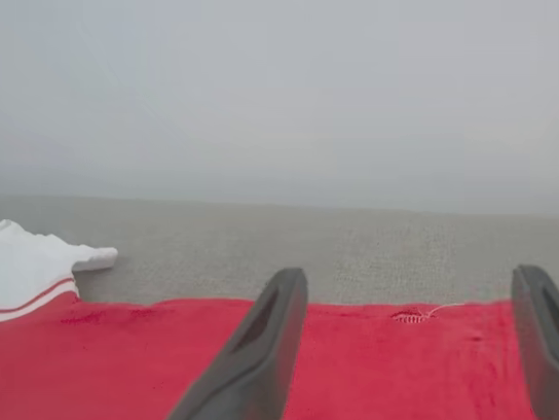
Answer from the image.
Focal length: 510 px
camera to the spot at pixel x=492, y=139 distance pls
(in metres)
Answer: 0.572
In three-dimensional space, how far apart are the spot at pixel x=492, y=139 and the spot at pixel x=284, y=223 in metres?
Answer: 0.304
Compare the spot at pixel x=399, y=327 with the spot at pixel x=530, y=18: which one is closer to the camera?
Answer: spot at pixel x=399, y=327
